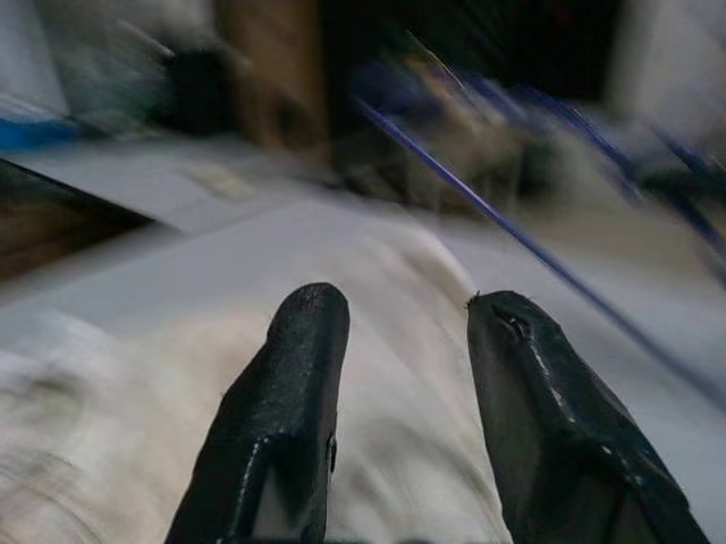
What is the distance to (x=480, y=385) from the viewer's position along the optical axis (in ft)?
0.299

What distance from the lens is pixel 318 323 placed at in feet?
0.261

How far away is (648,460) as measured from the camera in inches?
2.39

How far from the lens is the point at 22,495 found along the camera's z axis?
0.700 feet

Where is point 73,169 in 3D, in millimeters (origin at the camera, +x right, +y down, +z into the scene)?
(-531, -188, 837)

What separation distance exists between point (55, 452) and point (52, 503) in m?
0.028

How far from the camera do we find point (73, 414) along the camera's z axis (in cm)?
26.2

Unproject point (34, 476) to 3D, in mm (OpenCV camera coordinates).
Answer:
(-159, 98, 223)

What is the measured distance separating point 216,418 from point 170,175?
82.7cm

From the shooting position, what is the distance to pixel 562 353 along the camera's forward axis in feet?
0.233

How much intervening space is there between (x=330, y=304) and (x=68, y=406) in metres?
0.252

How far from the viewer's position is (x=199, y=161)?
32.30 inches

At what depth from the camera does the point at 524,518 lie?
69 millimetres

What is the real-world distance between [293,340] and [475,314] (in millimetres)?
40

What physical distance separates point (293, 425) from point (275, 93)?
2.979 ft

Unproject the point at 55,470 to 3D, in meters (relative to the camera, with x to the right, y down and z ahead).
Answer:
(-0.154, 0.098, 0.229)

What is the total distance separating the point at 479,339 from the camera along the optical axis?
0.091m

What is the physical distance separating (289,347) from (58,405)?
0.263 meters
